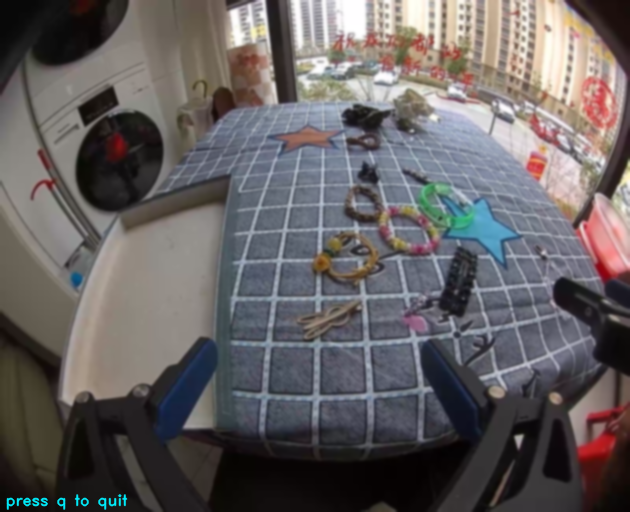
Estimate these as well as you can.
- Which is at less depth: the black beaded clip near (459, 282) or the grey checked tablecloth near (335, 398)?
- The grey checked tablecloth
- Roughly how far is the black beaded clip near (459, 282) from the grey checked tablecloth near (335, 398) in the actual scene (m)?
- 0.154 m
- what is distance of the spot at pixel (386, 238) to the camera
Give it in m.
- 0.246 m
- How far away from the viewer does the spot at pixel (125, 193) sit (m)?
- 0.857 m
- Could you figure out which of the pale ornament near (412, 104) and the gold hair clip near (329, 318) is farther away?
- The pale ornament
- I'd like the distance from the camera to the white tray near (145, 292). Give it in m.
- 0.222 m
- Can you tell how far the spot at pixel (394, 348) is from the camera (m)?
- 0.178 m
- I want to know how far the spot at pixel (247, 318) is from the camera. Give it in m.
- 0.204 m
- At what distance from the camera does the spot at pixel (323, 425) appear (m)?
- 0.147 m
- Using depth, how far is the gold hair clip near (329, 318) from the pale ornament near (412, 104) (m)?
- 0.487 m
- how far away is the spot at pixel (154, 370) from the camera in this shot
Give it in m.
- 0.171 m
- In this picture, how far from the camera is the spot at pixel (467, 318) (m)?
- 0.187 m
